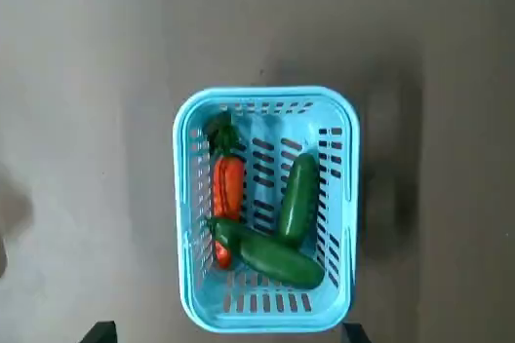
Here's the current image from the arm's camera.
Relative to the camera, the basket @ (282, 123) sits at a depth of 549 mm.
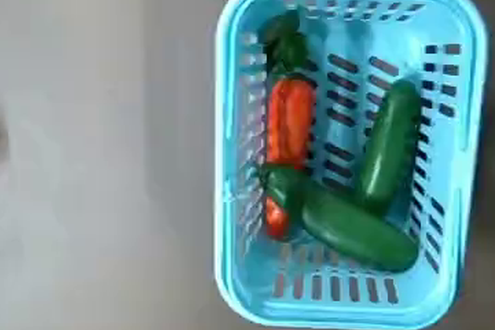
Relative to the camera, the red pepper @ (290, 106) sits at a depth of 512 mm.
